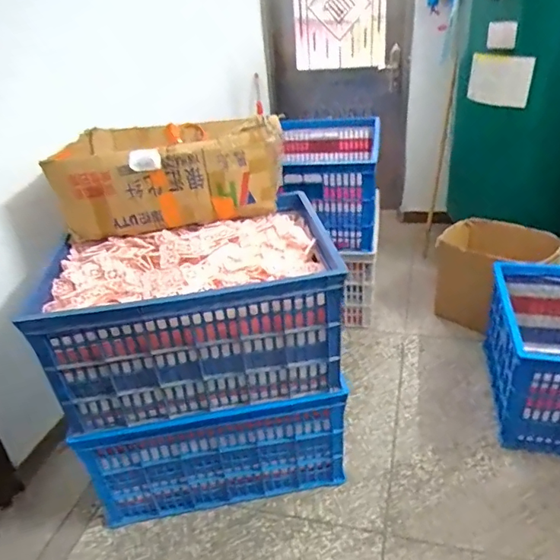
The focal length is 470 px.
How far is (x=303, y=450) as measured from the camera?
145.5 cm

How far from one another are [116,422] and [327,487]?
0.70m

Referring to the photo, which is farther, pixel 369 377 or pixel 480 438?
pixel 369 377

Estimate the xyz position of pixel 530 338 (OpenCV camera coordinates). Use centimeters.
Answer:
(102.9, 23.9, 194.7)

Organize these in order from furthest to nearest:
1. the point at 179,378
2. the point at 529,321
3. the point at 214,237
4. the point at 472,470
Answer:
1. the point at 529,321
2. the point at 472,470
3. the point at 214,237
4. the point at 179,378

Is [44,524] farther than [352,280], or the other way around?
[352,280]

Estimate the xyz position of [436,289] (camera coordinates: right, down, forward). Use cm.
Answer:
(76.2, 4.6, 231.3)

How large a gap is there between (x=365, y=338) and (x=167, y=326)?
1203 mm

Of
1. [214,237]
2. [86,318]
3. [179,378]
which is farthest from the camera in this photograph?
[214,237]

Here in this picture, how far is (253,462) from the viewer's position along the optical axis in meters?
1.46

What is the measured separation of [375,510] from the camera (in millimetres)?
1467

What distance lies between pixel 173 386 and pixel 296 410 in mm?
358

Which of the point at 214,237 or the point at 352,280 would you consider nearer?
the point at 214,237

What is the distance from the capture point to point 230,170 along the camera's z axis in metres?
1.39

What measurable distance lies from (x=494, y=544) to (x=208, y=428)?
0.88 metres

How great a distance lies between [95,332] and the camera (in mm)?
1149

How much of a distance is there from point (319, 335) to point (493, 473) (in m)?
0.82

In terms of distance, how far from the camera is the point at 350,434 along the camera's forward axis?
5.611 feet

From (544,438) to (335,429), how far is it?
0.71 metres

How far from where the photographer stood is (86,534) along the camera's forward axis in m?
1.45

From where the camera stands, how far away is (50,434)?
1610mm

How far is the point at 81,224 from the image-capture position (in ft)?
4.74

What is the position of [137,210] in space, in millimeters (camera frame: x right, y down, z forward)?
(-433, -211, 1441)
